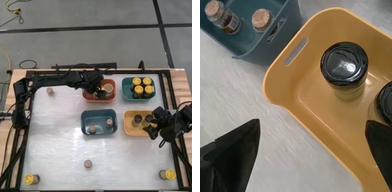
### How far away from the fingertips is the yellow bin @ (300,101) (mm)?
163

